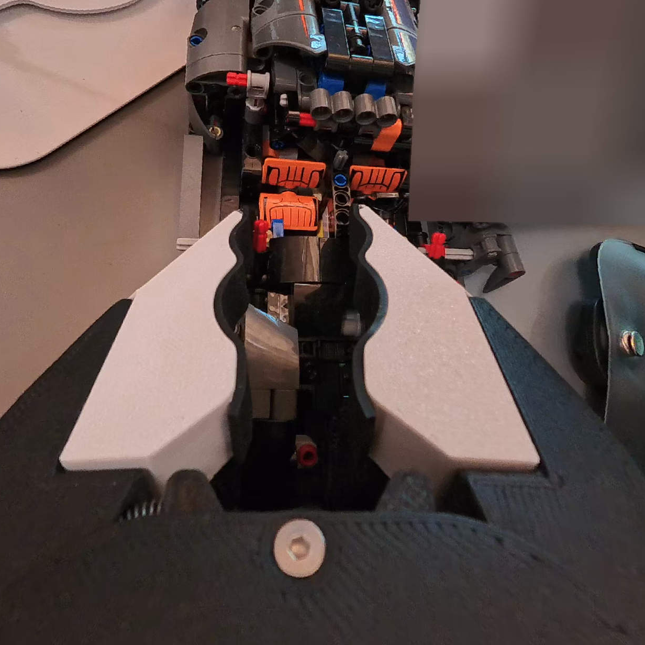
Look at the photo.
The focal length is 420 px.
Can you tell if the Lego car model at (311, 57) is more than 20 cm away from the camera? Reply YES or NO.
NO.

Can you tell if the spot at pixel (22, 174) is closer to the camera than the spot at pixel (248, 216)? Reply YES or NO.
NO.

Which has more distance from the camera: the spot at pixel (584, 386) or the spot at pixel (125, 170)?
The spot at pixel (584, 386).

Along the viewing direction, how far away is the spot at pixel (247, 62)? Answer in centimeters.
14.2 cm.

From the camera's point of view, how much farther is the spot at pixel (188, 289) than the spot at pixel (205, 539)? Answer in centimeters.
4.0 cm.

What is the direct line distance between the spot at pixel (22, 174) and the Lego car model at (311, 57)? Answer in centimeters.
12.7 cm.

